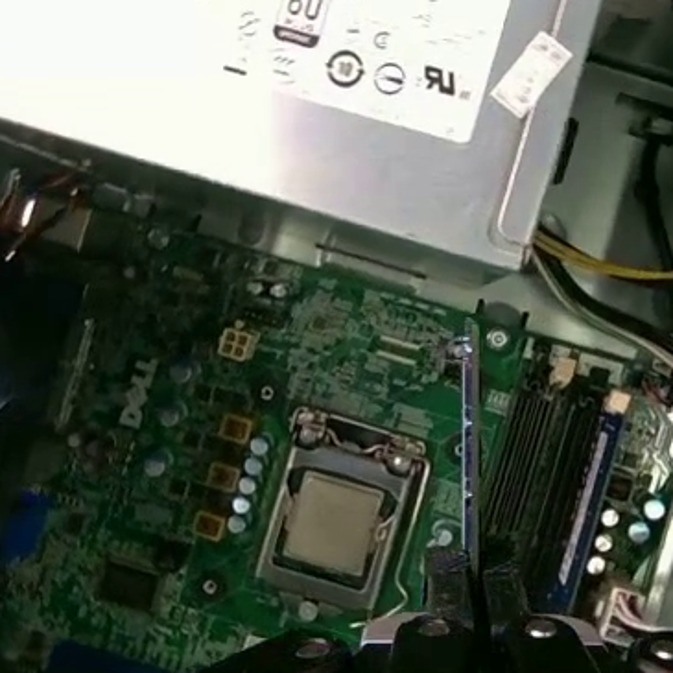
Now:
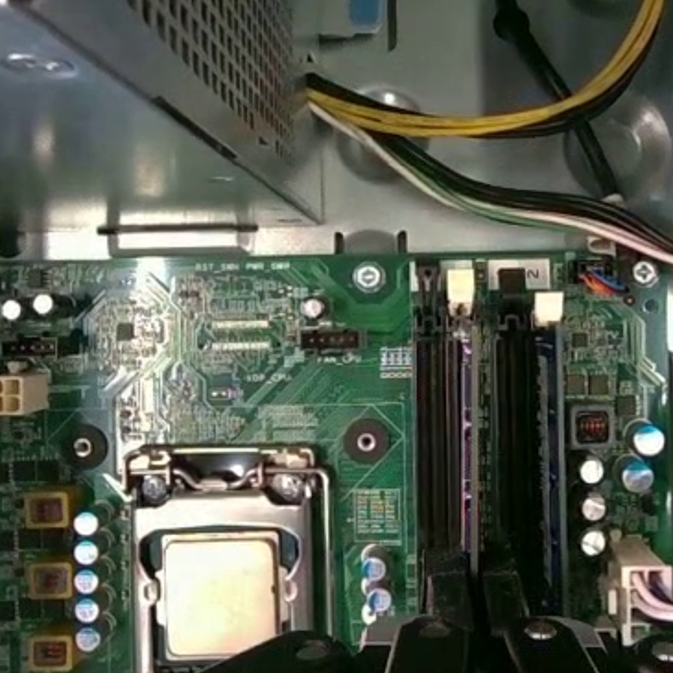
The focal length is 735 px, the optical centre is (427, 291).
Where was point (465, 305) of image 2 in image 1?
[563, 382]
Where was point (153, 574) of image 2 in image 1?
[292, 494]
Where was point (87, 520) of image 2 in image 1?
[261, 444]
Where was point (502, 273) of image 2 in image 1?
[594, 369]
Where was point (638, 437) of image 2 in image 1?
[648, 505]
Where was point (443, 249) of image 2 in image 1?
[552, 335]
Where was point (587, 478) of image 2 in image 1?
[605, 521]
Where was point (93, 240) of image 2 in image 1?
[310, 250]
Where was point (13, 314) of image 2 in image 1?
[256, 290]
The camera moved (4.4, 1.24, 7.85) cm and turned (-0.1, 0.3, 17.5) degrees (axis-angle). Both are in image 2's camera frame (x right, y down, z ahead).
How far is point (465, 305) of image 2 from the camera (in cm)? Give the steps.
In image 1: (563, 382)
Lens distortion: small
Without the rotation = (563, 382) rotated by (0.1, -0.3, -17.5) degrees = (580, 336)
Parallax in x = 580 - 465 = 115 px
Pixels from centre = 580 - 427 = 153 px
Depth = (focal length * move right - pixels from centre * move ahead) / parallax = (735 * 4.4 - 153 * 7.85) / 115 = (3234 - 1201.05) / 115 = 2032.95 / 115 = 17.7 cm
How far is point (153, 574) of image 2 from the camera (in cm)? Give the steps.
In image 1: (292, 494)
Lens distortion: small
Without the rotation = (292, 494) rotated by (0.1, -0.3, -17.5) degrees = (355, 525)
Parallax in x = 355 - 153 = 202 px
Pixels from centre = 355 - 427 = -72 px
Depth = (focal length * move right - pixels from centre * move ahead) / parallax = (735 * 4.4 - (-72) * 7.85) / 202 = (3234 - (-565.2)) / 202 = 3799.2 / 202 = 18.8 cm
